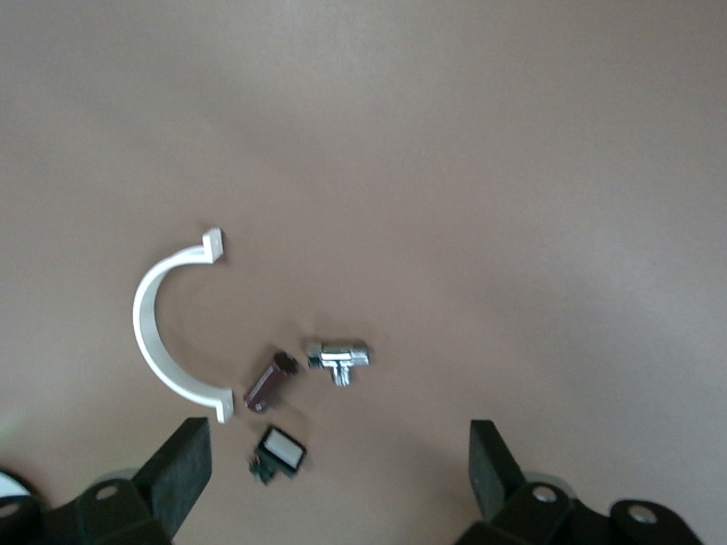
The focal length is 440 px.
Prompt: Find a curved white clip. Give the pixel, then the depth in cm. Not visible? Then just say n/a.
Response: [144, 320], 44.2 cm

Prompt: is there a small silver fitting here
Return a boolean.
Response: true

